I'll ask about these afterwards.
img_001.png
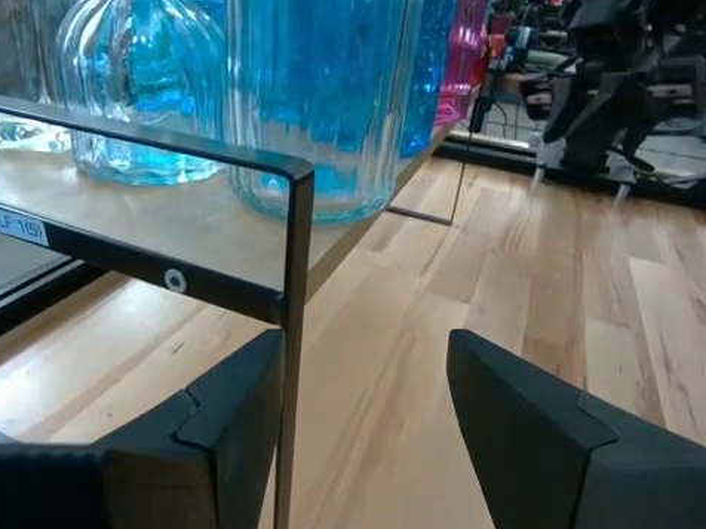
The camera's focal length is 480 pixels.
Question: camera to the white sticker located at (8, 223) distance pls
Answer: The white sticker located at (8, 223) has a depth from the camera of 152 mm.

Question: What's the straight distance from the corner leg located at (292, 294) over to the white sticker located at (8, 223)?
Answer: Measured in 3D, the distance from the corner leg located at (292, 294) to the white sticker located at (8, 223) is 102 mm.

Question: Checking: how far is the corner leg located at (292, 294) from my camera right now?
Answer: The corner leg located at (292, 294) appears at a camera distance of 130 mm.

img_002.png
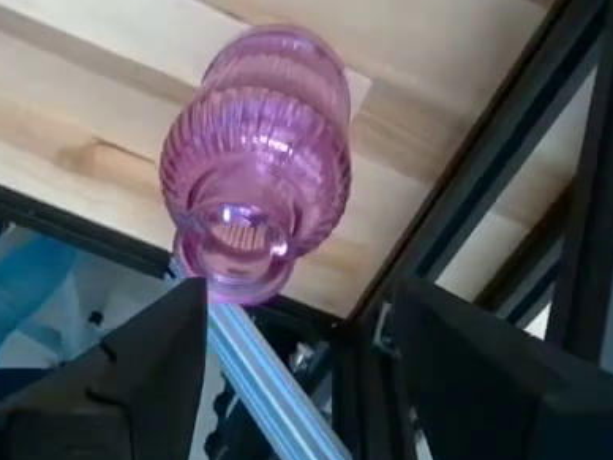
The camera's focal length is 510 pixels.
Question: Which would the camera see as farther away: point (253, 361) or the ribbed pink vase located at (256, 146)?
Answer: Comparing how far point (253, 361) and the ribbed pink vase located at (256, 146) are from the camera, the farther is point (253, 361).

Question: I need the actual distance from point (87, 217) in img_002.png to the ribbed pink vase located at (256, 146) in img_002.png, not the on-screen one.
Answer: A string stretched from point (87, 217) in img_002.png to the ribbed pink vase located at (256, 146) in img_002.png would measure 172 mm.

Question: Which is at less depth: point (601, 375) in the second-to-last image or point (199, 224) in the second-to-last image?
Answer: For point (601, 375) in the second-to-last image versus point (199, 224) in the second-to-last image, closer to the camera is point (199, 224) in the second-to-last image.

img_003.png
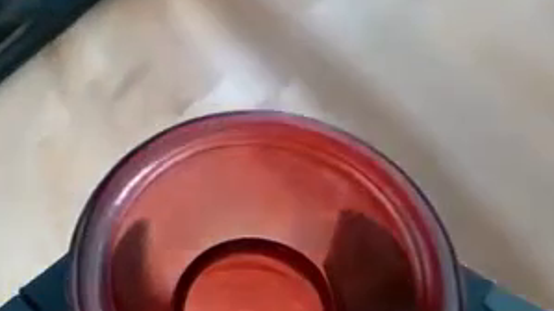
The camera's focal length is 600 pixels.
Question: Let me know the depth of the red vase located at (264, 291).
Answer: Along the camera's viewing axis, the red vase located at (264, 291) is 92 mm out.

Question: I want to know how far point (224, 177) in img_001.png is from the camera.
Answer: From the lens, point (224, 177) in img_001.png is about 182 mm away.

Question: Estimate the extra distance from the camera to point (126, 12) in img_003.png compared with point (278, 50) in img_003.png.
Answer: Depth-wise, point (126, 12) in img_003.png exceeds point (278, 50) in img_003.png by 87 mm.

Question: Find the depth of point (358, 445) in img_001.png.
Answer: The z-distance from the camera to point (358, 445) in img_001.png is 259 mm.

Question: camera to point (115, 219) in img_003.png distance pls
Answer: The depth at point (115, 219) in img_003.png is 76 mm.

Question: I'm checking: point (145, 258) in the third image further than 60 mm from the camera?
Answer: Yes.

